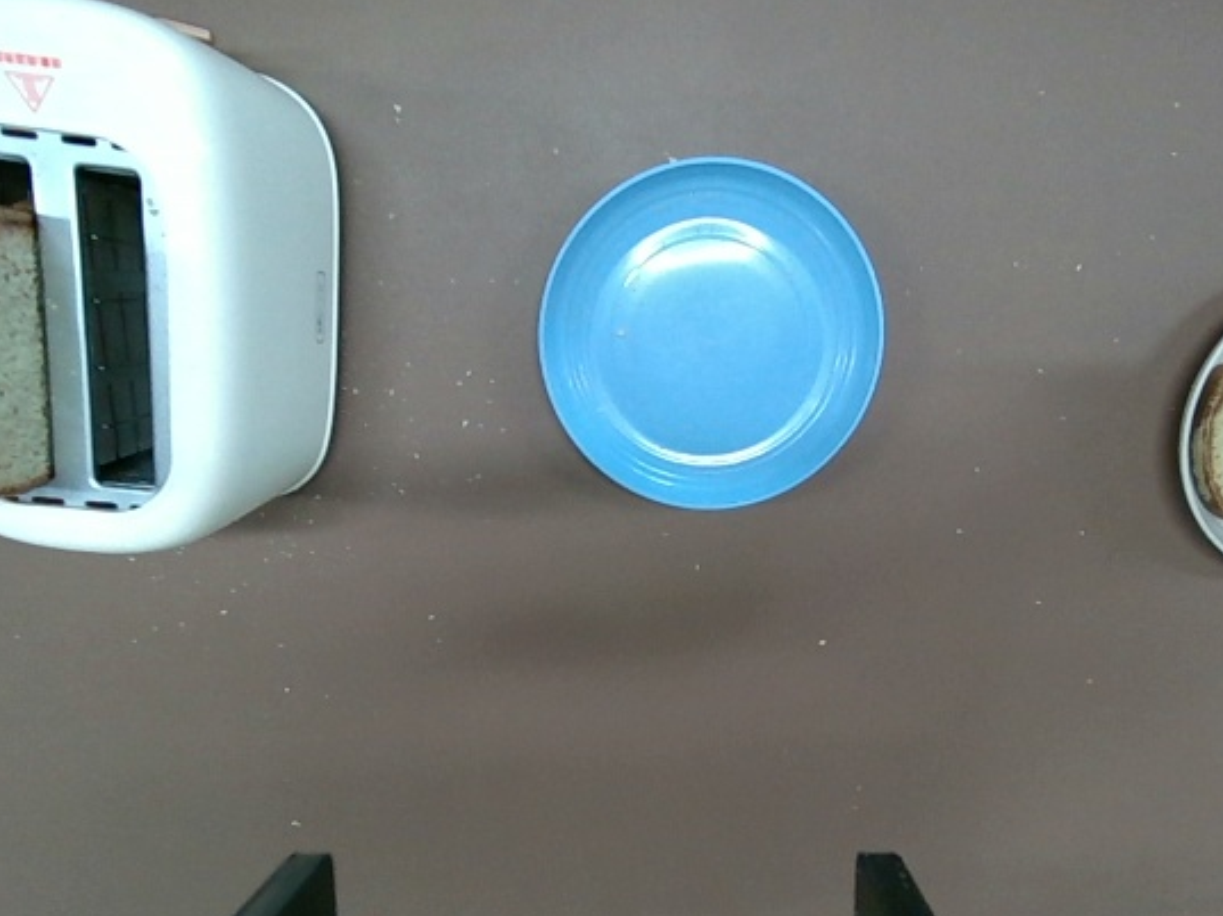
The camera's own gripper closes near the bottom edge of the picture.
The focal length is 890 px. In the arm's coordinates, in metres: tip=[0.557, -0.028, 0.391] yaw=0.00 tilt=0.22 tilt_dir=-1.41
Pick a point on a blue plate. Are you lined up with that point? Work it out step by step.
Blue plate: pixel (709, 311)
Where the gripper would land: (612, 453)
Gap right in the picture ≈ 0.060 m
Gap up in the picture ≈ 0.080 m
Picture right, in the arm's axes = (cos(yaw), sin(yaw)) = (cos(0.00), sin(0.00)) = (1.000, 0.000)
Picture up, in the arm's axes = (-sin(yaw), cos(yaw)) = (0.000, 1.000)
Move = gap right × picture right + gap up × picture up = 0.060 × (1.000, 0.000) + 0.080 × (0.000, 1.000) = (0.060, 0.080) m
Target = tip + move = (0.557, -0.028) + (0.060, 0.080) = (0.617, 0.052) m
Length of the move = √(0.060² + 0.080²) = 0.100 m
Lined up (within 0.02 m)? 0.100 ≥ 0.02, so no
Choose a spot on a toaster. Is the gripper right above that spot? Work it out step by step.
Toaster: pixel (178, 174)
Where the gripper would land: (612, 453)
Gap right in the picture ≈ -0.165 m
Gap up in the picture ≈ 0.146 m
Picture right, in the arm's axes = (cos(yaw), sin(yaw)) = (cos(0.00), sin(0.00)) = (1.000, 0.000)
Picture up, in the arm's axes = (-sin(yaw), cos(yaw)) = (0.000, 1.000)
Move = gap right × picture right + gap up × picture up = -0.165 × (1.000, 0.000) + 0.146 × (0.000, 1.000) = (-0.165, 0.146) m
Target = tip + move = (0.557, -0.028) + (-0.165, 0.146) = (0.392, 0.118) m
Length of the move = √((-0.165)² + 0.146²) = 0.220 m
Lined up (within 0.02 m)? 0.220 ≥ 0.02, so no
